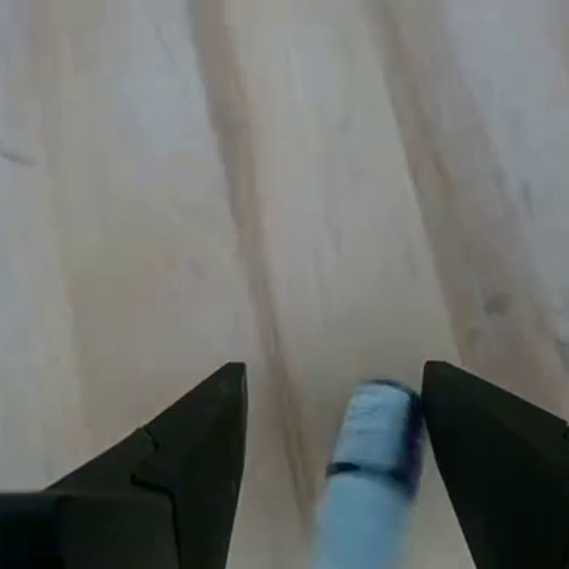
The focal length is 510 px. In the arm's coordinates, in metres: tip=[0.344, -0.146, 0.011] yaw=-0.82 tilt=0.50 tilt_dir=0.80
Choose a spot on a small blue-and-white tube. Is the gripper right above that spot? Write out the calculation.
Small blue-and-white tube: pixel (369, 459)
Going straight down, the gripper lands at: (328, 377)
Offset right in the image: about 0.007 m
Offset up in the image: about -0.016 m
Image right, in the arm's axes = (cos(yaw), sin(yaw)) = (cos(-0.82), sin(-0.82)) = (0.682, -0.731)
Image up, in the arm's axes = (-sin(yaw), cos(yaw)) = (0.731, 0.682)
Move = offset right * image right + offset up * image up = 0.007 * (0.682, -0.731) + (-0.016) * (0.731, 0.682) = (-0.007, -0.016) m
Goal = tip + move = (0.344, -0.146) + (-0.007, -0.016) = (0.337, -0.162) m
Length of the move = sqrt((-0.007)^2 + (-0.016)^2) = 0.017 m
Lined up (within 0.02 m)? 0.017 < 0.02, so yes
